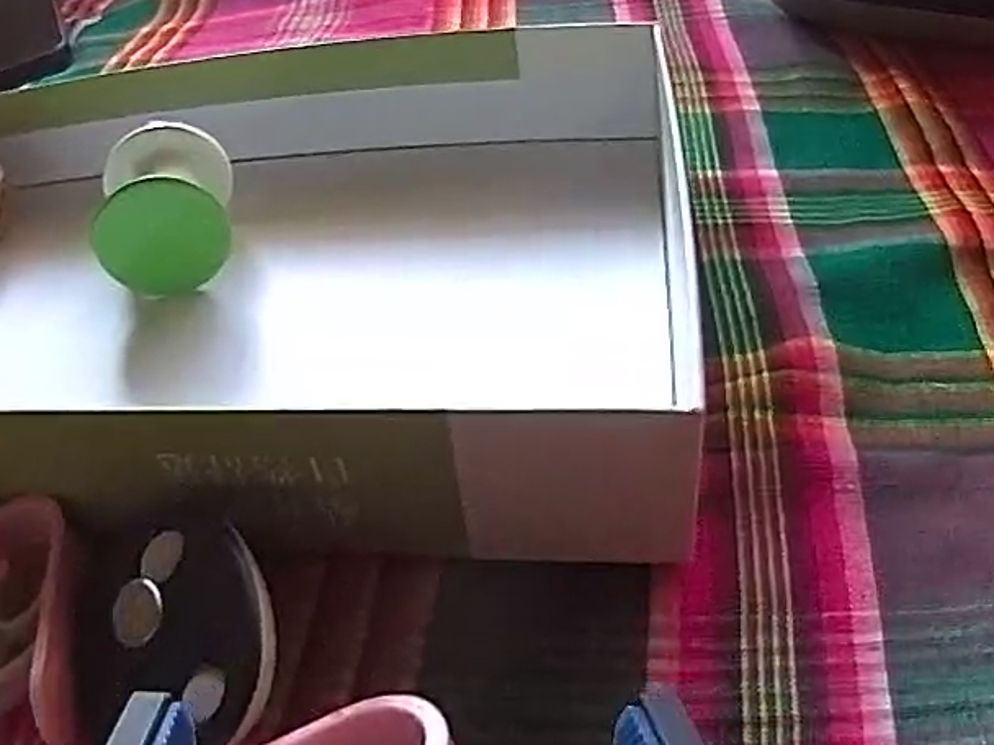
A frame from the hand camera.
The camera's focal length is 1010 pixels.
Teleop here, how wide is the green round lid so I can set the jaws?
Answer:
1.3 in
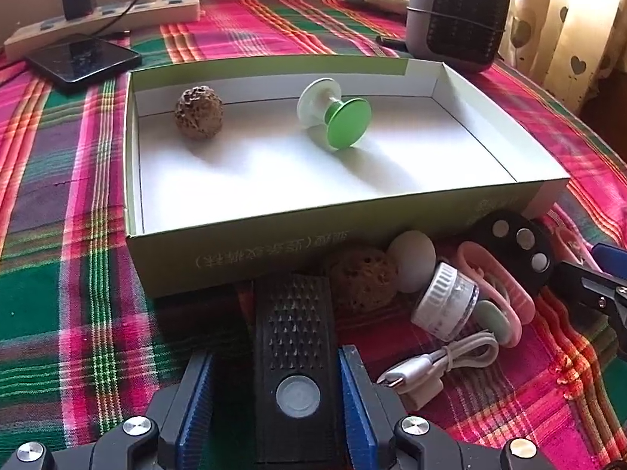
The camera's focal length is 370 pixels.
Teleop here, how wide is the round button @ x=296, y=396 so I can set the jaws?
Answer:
0.5 in
